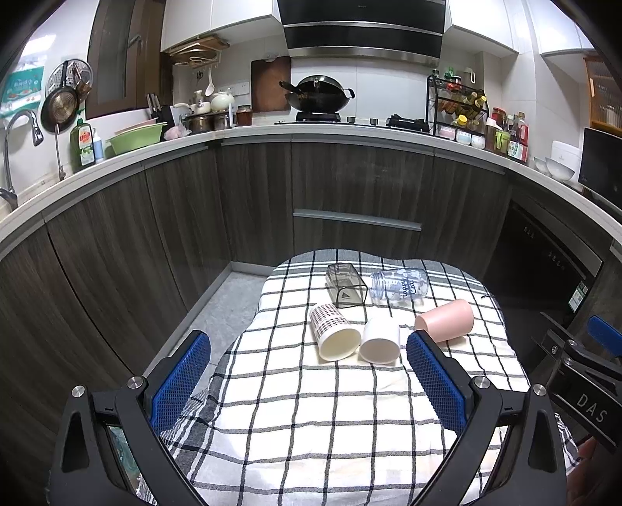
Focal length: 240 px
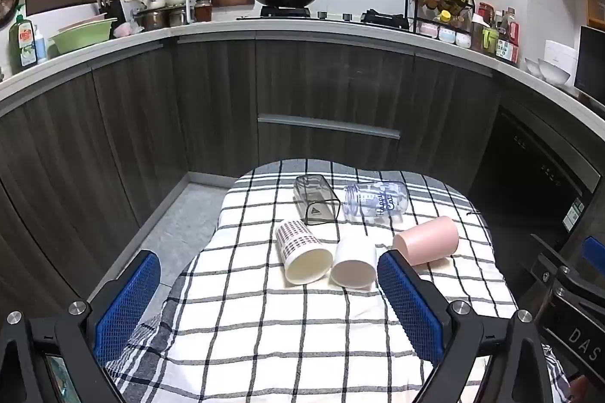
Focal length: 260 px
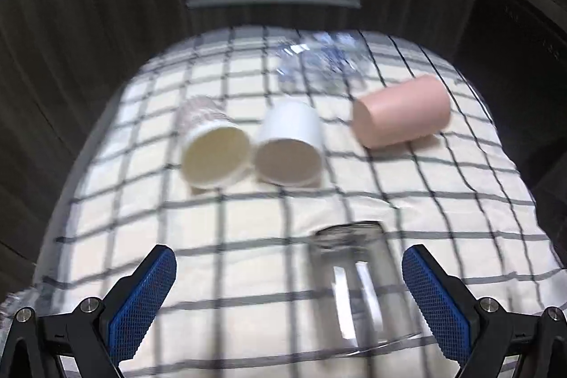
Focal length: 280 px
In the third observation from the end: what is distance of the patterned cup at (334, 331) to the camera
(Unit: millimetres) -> Roughly 350 mm.
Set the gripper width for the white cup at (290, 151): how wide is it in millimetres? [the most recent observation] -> About 60 mm.
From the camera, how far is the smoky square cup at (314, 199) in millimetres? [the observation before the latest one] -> Roughly 542 mm from the viewpoint.
